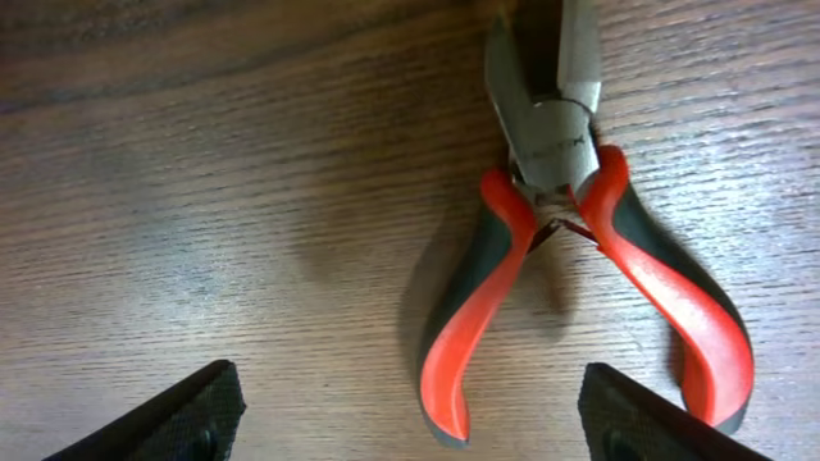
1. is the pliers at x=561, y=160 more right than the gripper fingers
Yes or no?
Yes.
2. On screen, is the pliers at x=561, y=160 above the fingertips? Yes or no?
Yes.
